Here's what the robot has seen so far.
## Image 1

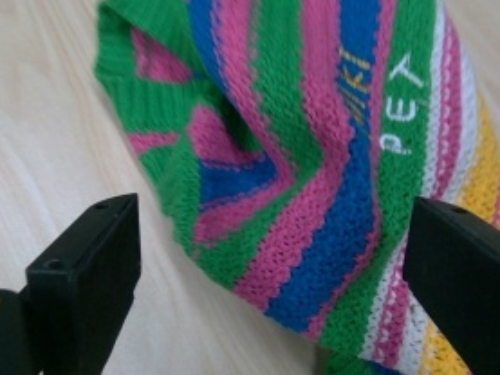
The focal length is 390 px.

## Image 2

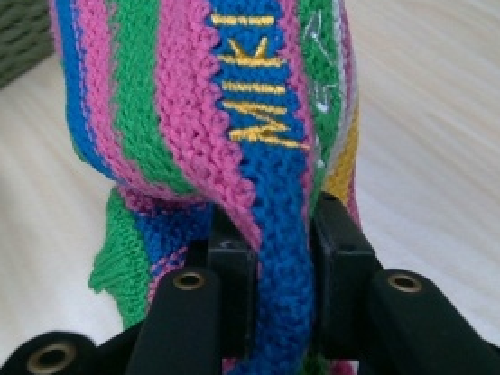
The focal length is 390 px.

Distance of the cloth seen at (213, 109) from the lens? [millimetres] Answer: about 77mm
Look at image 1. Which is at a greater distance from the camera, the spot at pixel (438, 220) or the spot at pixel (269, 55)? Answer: the spot at pixel (269, 55)
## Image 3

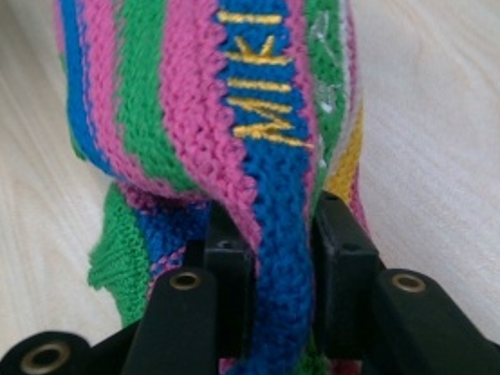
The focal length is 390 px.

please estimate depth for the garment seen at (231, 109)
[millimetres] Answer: about 77mm
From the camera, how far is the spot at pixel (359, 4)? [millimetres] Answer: about 179mm
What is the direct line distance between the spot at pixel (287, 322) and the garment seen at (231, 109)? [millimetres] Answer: about 42mm
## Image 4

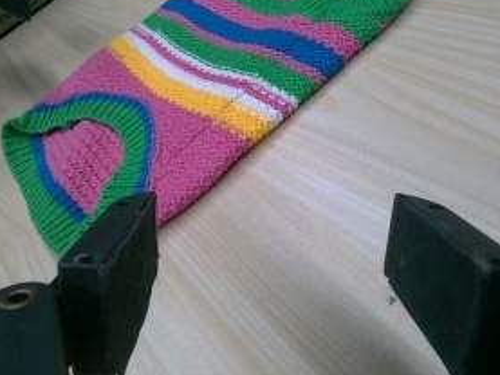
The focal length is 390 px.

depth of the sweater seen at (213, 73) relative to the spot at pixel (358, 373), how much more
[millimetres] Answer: about 97mm
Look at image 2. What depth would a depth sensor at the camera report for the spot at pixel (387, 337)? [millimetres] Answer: about 61mm
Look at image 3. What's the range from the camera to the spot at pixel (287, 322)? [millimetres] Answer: about 75mm
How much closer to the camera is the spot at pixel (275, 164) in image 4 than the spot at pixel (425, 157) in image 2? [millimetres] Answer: 67mm
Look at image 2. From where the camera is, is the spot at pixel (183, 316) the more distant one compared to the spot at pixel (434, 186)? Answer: no
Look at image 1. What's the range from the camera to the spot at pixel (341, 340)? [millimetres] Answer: about 126mm
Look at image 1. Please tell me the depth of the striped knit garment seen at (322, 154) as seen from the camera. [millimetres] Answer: about 128mm
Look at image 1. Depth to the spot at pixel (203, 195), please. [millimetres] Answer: about 142mm
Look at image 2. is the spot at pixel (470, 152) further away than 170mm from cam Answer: yes
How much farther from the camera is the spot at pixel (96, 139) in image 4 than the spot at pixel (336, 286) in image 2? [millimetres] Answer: 149mm
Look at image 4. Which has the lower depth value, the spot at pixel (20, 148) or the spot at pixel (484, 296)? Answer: the spot at pixel (484, 296)
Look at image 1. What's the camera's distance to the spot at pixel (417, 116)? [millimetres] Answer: about 130mm
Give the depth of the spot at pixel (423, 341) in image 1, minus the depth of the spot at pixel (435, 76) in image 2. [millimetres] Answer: -147mm
